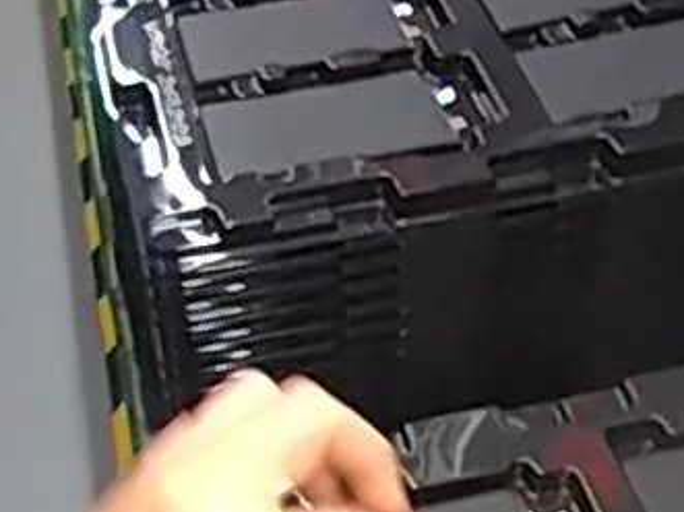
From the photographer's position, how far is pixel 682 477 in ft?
1.381

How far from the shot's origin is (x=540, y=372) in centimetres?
50.6

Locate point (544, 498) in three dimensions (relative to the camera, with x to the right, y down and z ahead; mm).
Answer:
(62, 75, 417)

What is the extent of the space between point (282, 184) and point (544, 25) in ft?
0.434

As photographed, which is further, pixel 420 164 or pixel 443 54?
pixel 443 54

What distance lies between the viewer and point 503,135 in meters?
0.460

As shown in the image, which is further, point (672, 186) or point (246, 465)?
point (672, 186)

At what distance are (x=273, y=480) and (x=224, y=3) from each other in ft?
0.790

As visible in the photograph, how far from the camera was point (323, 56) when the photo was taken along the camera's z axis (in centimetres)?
49.2

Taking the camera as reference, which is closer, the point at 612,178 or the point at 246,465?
the point at 246,465

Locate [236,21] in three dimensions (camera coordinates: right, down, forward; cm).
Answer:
(-4.1, -9.2, 51.0)

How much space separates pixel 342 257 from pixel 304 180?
2.9cm

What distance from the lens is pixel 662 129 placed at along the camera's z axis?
459 mm

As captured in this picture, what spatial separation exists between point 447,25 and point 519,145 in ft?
0.240

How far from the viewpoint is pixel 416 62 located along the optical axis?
1.630ft

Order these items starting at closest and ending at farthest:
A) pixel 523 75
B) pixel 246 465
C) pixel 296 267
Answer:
pixel 246 465 < pixel 296 267 < pixel 523 75

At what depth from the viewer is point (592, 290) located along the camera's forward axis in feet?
1.591

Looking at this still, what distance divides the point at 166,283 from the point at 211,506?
0.117m

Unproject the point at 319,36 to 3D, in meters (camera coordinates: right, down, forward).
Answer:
(-0.009, -0.084, 0.500)

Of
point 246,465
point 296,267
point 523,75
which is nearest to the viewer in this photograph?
point 246,465

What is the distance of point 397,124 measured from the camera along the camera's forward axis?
1.526ft

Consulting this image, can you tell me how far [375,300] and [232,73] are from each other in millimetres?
103

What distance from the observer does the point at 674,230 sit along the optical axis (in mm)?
473
